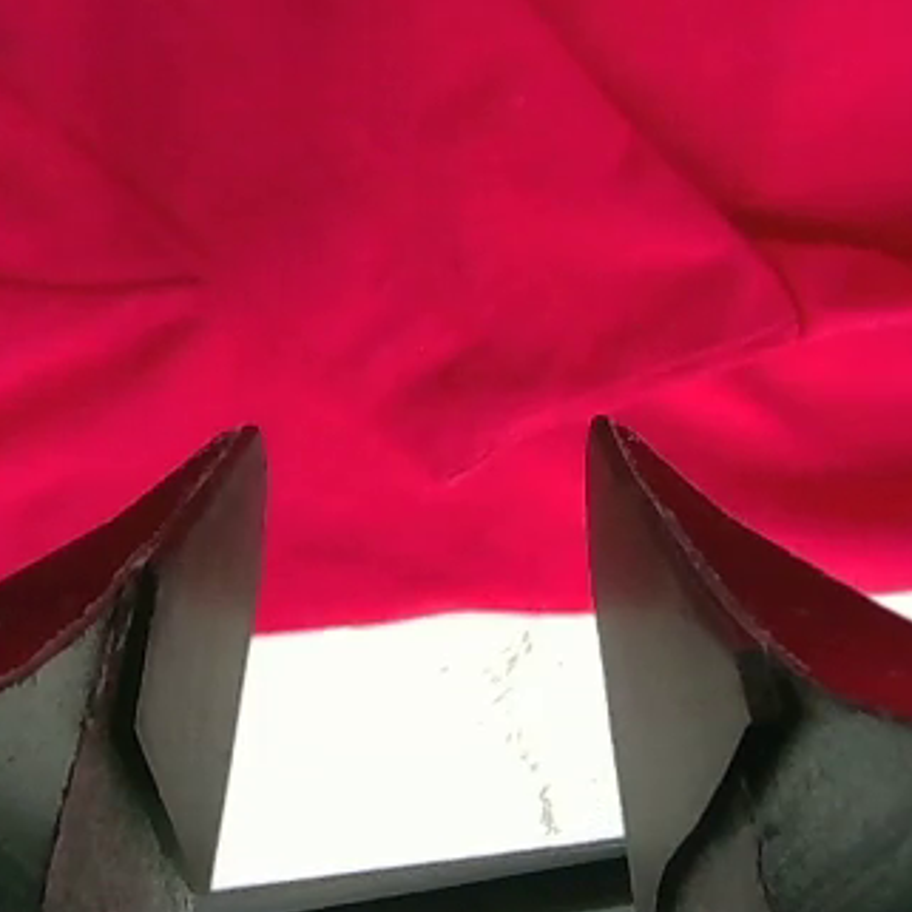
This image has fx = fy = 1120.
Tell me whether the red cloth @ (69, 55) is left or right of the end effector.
left

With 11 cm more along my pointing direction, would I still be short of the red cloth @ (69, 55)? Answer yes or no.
no

